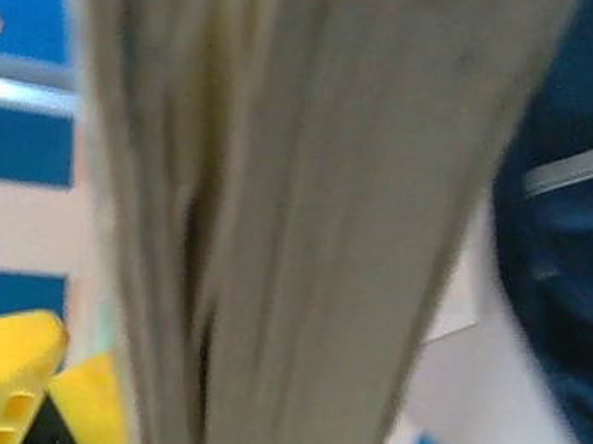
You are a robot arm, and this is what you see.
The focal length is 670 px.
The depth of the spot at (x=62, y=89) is 82.4cm.
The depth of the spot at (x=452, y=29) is 5.6cm.
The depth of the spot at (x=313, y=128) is 5.4cm.
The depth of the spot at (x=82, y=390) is 27.6cm.
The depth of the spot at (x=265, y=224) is 5.3cm.
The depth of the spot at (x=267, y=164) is 5.3cm.
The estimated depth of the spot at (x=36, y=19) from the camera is 72.0cm.
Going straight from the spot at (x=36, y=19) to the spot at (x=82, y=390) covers 56.4cm.
